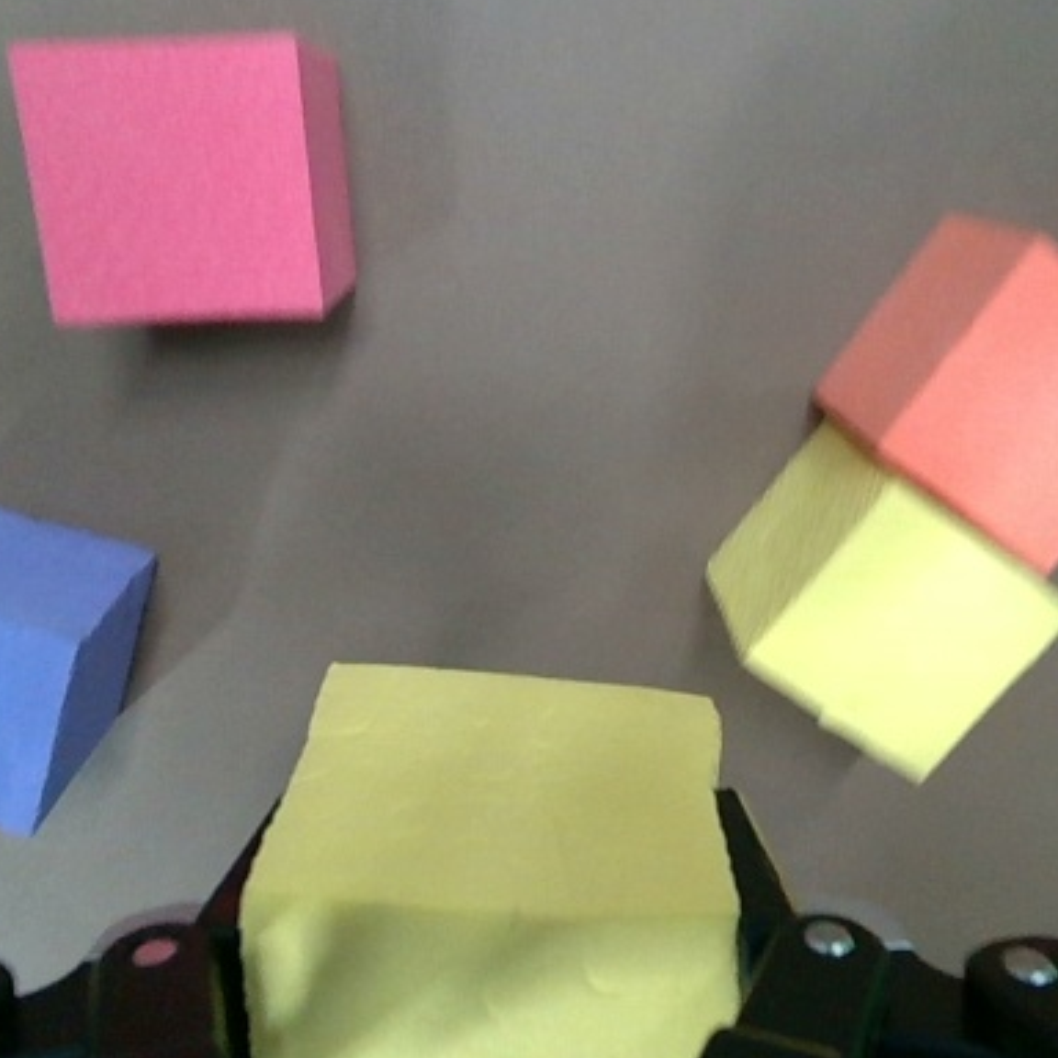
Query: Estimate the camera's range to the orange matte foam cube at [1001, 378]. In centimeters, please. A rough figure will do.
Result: 25 centimeters
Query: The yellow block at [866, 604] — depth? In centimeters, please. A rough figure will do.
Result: 27 centimeters
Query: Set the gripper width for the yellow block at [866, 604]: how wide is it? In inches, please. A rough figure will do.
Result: 3 inches
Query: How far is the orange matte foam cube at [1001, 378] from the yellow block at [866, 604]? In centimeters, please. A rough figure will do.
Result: 6 centimeters
